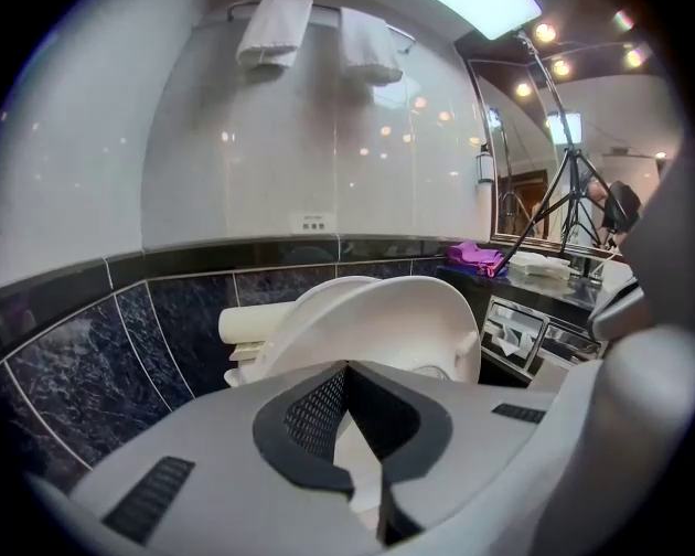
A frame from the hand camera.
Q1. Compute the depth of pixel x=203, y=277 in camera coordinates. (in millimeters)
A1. 292 millimeters.

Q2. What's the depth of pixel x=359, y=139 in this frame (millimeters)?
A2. 335 millimeters.

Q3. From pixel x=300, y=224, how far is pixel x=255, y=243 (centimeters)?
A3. 10.4 centimeters.

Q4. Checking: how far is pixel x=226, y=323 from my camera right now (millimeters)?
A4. 266 millimeters.

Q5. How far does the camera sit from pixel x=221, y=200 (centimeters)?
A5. 27.2 centimeters.

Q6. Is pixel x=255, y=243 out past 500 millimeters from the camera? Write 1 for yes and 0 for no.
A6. 0

